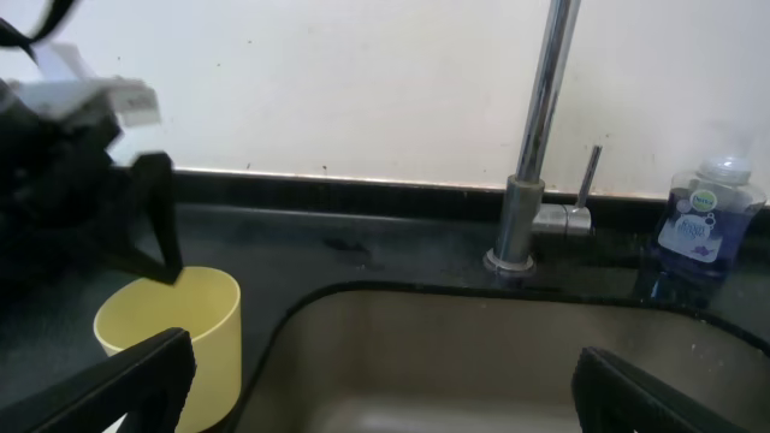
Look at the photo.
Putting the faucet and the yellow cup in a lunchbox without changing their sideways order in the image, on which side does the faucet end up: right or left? Right.
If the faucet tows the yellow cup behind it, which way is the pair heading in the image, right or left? Right.
